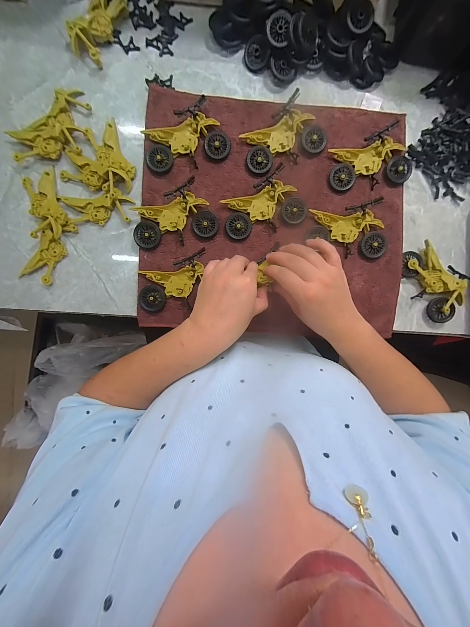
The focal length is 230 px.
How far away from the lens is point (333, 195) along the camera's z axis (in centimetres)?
34.2

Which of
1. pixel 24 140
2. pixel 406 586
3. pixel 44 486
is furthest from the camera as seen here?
pixel 24 140

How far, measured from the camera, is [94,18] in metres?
0.31

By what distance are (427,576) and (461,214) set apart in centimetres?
44.7

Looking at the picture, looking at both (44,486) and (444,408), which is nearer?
(44,486)

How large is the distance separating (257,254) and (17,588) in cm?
36.2

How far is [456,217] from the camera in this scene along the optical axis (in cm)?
35.5

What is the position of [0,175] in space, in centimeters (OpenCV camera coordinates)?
(-33.7, -19.8, 32.9)

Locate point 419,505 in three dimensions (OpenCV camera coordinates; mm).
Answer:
(135, 140, 167)

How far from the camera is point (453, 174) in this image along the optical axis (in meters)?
0.35

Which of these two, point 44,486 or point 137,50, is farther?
point 137,50

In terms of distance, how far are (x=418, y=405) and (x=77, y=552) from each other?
0.39 meters

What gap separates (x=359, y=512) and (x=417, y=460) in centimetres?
8.4

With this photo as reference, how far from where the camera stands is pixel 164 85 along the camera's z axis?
1.101 ft

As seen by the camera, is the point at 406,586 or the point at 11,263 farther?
the point at 11,263

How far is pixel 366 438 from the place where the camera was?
0.679ft

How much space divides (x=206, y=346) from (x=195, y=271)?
13.0 centimetres

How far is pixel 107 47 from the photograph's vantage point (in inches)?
12.97

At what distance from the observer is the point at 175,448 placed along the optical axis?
7.45 inches

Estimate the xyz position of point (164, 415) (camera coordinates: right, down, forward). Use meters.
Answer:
(-0.071, 0.103, 0.231)

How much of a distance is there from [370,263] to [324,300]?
0.14m

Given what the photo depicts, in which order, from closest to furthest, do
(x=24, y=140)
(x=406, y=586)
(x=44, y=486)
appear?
(x=406, y=586) < (x=44, y=486) < (x=24, y=140)

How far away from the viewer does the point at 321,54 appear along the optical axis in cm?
33.1
